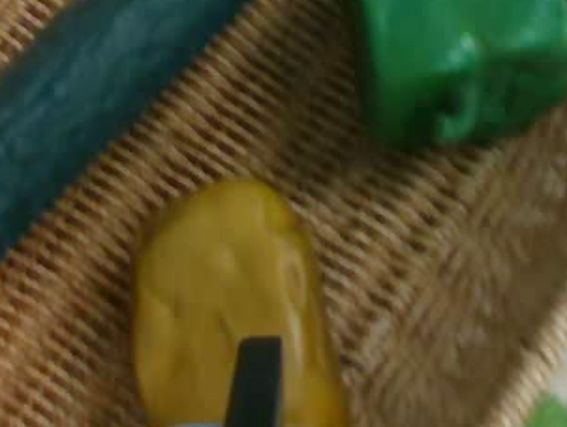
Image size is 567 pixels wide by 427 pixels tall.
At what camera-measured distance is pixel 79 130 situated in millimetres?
317

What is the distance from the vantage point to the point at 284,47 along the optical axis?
38.2cm

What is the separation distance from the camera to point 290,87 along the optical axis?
378 millimetres

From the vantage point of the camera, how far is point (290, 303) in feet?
1.010

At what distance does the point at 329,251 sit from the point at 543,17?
10.1 centimetres

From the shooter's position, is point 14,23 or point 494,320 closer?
point 494,320

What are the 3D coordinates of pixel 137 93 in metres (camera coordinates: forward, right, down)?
(0.330, -0.042, -0.035)

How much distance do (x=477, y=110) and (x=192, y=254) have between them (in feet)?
0.311

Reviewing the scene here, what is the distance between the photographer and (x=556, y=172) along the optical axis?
349mm

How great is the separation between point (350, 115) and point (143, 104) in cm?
7.3

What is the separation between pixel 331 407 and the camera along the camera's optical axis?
1.011 ft

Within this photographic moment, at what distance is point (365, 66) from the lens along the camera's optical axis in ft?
1.076

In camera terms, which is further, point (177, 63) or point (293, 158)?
point (293, 158)

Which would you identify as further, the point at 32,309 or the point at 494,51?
the point at 32,309

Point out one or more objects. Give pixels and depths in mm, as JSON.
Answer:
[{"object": "yellow pepper", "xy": [237, 320], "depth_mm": 307}, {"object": "long dark cucumber", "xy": [61, 111], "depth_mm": 314}]

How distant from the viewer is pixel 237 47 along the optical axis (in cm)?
38.5

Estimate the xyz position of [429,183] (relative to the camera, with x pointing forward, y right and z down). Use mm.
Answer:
(364, 47, -10)

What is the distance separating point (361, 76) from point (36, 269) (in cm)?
12.2
